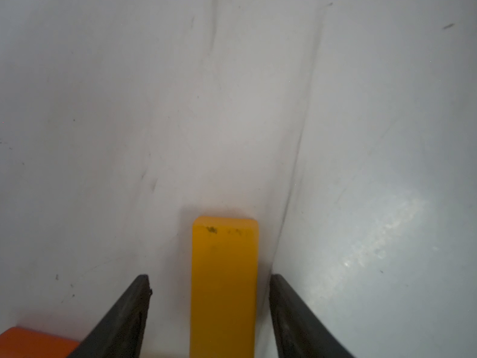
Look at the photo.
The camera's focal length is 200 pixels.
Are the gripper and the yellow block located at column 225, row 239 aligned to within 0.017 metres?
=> No.
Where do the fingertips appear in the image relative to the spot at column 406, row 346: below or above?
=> Above.
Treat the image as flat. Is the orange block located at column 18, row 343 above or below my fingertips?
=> Below.
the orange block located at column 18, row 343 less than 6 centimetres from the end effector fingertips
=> No.
